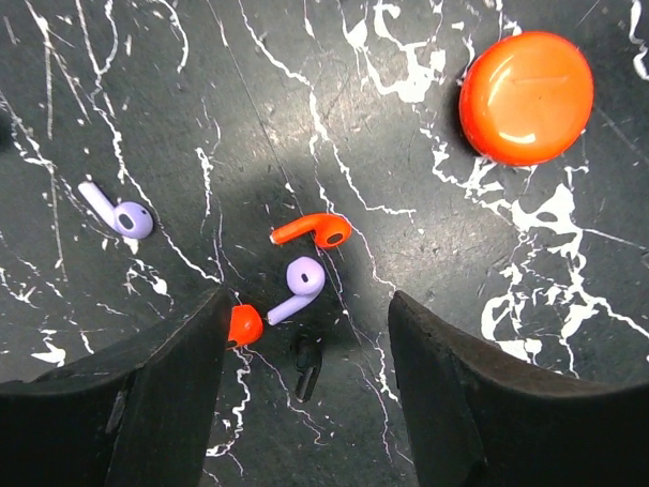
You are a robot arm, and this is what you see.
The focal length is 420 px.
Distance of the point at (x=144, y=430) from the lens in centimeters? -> Looks like 7.2 cm.
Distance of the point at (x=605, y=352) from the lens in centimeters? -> Looks like 19.8 cm.
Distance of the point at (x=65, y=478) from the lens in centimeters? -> Looks like 5.5 cm.
